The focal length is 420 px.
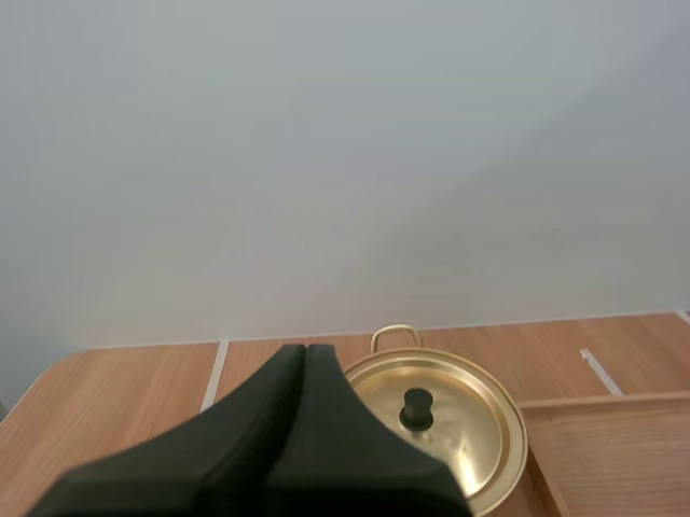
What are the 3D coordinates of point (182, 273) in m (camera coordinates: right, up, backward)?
(-0.201, -0.019, -0.495)

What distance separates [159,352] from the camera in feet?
1.759

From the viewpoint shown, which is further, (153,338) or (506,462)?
(153,338)

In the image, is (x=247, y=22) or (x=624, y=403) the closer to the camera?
(x=247, y=22)

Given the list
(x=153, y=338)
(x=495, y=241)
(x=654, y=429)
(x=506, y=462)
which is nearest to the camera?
(x=506, y=462)

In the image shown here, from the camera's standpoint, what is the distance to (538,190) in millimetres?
463

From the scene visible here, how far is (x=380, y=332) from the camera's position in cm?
42.2

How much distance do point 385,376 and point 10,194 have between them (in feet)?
1.412

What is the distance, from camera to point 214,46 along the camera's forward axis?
0.376m

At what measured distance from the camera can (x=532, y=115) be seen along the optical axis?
42.2 centimetres

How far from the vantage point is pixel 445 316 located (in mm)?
548

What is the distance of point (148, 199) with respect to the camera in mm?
446

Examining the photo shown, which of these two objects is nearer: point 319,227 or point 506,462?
point 506,462

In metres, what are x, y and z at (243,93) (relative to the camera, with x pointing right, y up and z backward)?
(-0.104, 0.157, -0.398)

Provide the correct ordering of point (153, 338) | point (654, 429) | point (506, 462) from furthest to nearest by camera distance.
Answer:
point (153, 338)
point (654, 429)
point (506, 462)

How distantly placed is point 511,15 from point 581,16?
0.215ft

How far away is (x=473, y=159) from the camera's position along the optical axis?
443 mm

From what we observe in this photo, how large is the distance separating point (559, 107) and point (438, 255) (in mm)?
201

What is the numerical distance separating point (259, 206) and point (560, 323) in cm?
41.5

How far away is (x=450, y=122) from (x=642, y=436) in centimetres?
35.4

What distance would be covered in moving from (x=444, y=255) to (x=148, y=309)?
371mm

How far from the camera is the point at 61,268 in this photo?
484mm

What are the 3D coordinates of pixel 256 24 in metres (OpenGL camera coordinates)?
(-0.086, 0.207, -0.369)
